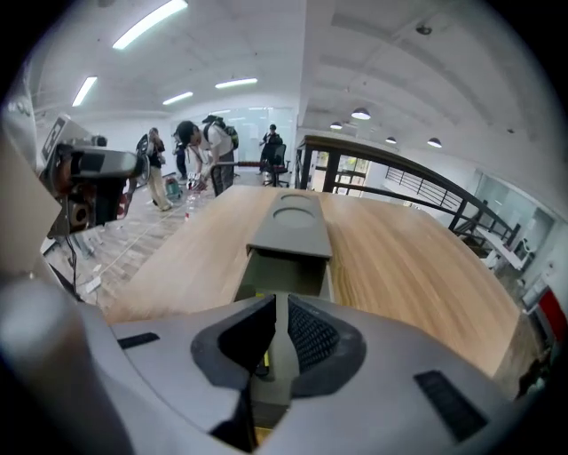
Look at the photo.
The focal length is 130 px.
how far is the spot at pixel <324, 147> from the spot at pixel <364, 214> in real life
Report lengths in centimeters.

42.3

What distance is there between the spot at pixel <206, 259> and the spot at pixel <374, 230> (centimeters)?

46.8

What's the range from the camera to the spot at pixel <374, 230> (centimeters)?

37.7

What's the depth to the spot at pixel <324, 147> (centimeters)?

62.9

